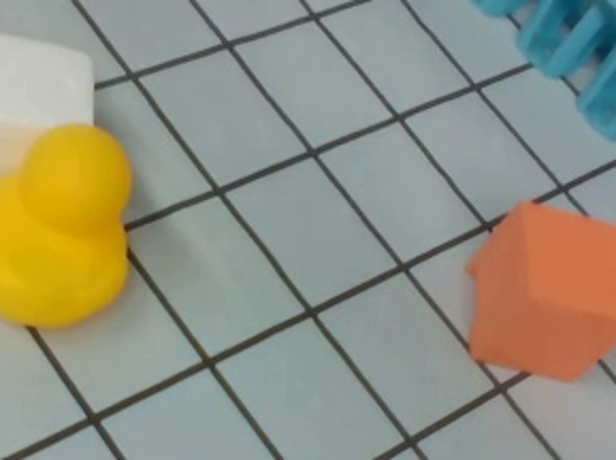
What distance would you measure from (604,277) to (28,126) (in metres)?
0.167

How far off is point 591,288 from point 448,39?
5.30 inches

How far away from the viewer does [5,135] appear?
34.9cm

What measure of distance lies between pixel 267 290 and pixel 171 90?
3.02 inches

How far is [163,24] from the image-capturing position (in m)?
0.427

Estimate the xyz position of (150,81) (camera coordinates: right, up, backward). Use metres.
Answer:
(-0.050, 0.047, -0.410)

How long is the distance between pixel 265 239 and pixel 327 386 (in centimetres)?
5.1

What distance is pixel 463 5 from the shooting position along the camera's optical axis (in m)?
0.488

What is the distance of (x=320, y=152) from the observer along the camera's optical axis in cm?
41.9

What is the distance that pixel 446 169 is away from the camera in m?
0.436

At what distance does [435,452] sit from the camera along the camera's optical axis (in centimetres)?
36.5

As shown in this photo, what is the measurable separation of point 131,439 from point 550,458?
126 mm

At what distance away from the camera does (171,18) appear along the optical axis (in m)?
0.430

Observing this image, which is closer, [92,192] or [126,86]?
[92,192]

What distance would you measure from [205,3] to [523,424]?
0.575ft

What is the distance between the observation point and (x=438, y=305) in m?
0.400

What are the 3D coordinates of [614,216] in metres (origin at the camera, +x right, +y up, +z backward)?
(0.103, 0.004, -0.450)

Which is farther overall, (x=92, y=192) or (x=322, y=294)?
(x=322, y=294)

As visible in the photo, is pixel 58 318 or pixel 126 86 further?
pixel 126 86

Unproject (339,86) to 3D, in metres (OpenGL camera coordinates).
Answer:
(0.010, 0.048, -0.440)

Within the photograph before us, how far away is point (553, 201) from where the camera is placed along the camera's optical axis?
0.445 m
